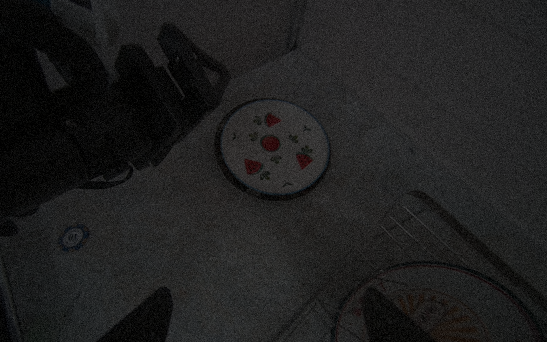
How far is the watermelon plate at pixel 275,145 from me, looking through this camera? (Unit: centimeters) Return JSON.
{"estimate_cm": 38.7}
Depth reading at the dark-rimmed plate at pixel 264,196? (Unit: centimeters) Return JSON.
{"estimate_cm": 33.0}
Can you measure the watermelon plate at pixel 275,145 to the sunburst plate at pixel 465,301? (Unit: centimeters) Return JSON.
{"estimate_cm": 31.8}
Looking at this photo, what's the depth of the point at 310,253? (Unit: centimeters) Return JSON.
{"estimate_cm": 32.2}
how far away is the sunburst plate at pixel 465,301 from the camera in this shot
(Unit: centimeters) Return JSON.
{"estimate_cm": 21.2}
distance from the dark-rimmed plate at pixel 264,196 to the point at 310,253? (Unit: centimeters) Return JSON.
{"estimate_cm": 11.6}
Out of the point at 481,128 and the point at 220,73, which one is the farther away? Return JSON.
{"estimate": "point at 481,128"}
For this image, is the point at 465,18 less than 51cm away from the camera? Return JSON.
{"estimate": true}
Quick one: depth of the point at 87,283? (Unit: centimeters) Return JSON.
{"estimate_cm": 26.1}
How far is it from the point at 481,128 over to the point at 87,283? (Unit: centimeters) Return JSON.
{"estimate_cm": 69.2}
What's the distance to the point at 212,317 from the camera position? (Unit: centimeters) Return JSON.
{"estimate_cm": 26.2}
